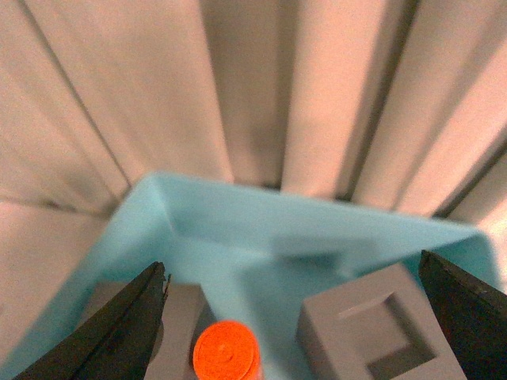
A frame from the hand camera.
> What's the depth of the orange cylinder in this frame? Measure in inches. Number only.
8.4
> Is the orange cylinder leftward or rightward of the gripper?
left
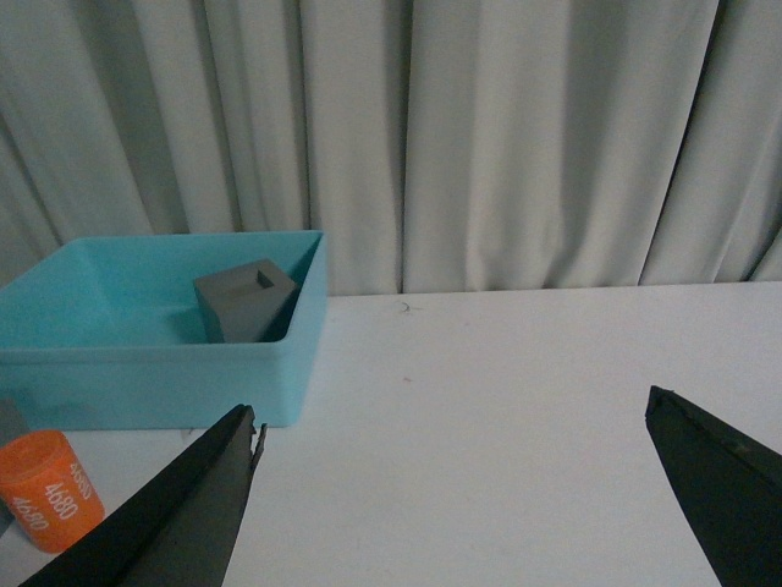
> What's the depth of the orange cylinder in this frame? Measure in inches. Number only.
12.9
> Is the orange cylinder leftward or rightward of the gripper?
left
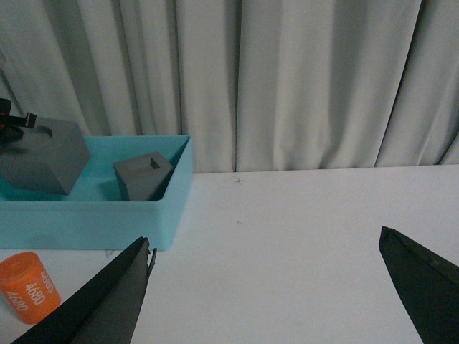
> What's the depth of the orange cylinder in this frame? Measure in inches. Number only.
12.9
> Is the orange cylinder leftward or rightward of the gripper?
left
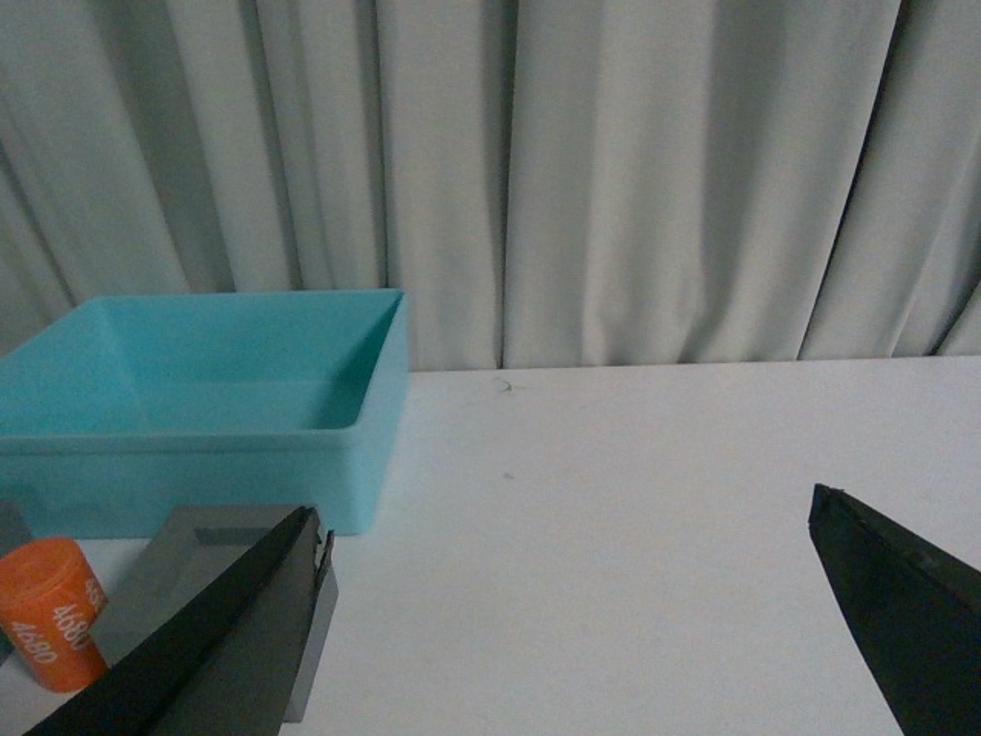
> What's the depth of the orange cylinder in this frame? Measure in inches. Number only.
12.7
> Is the orange cylinder leftward or rightward of the gripper?
left
